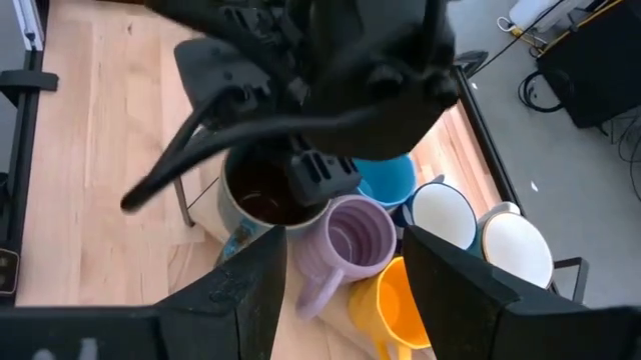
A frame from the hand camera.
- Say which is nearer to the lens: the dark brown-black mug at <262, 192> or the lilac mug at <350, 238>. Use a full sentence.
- Between the dark brown-black mug at <262, 192> and the lilac mug at <350, 238>, the one closer to the camera is the dark brown-black mug.
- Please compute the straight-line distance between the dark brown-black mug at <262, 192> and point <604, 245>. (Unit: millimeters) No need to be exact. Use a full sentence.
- Point <604, 245> lies at a distance from the dark brown-black mug at <262, 192> of about 2364 millimeters.
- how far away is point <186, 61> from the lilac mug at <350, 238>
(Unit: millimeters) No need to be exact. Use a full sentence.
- The 3D distance between the lilac mug at <350, 238> and point <186, 61> comes to 268 millimeters.
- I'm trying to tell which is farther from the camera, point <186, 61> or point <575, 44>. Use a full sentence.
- Comparing point <186, 61> with point <575, 44>, the object at greater depth is point <575, 44>.
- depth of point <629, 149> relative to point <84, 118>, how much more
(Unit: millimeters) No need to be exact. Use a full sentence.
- The extra depth of point <629, 149> over point <84, 118> is 1917 millimeters.
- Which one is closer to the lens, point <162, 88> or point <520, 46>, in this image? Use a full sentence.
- Between point <162, 88> and point <520, 46>, the one closer to the camera is point <162, 88>.
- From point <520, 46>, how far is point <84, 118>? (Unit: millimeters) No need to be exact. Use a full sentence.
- The real-world distance between point <520, 46> and point <84, 118> is approximately 2958 millimeters.
